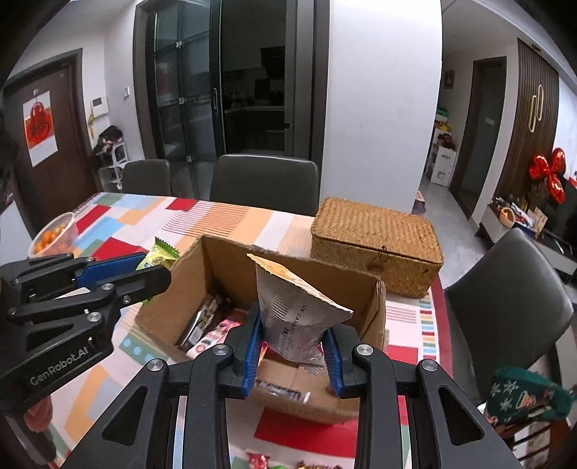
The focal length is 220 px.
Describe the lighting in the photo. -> The room is brightly and fairly evenly lit, so the objects on the table are easy to see.
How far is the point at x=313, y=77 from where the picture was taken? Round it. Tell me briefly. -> The camera is 94 cm from the point at x=313, y=77.
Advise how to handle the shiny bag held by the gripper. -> Grip it gently so the thin packaging doesn't burst and its contents aren't crushed.
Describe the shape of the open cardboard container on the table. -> Rectangular, open-topped box
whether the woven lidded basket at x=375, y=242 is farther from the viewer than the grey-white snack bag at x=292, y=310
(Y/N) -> Y.
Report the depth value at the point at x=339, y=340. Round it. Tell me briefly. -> The camera is 9 cm from the point at x=339, y=340.
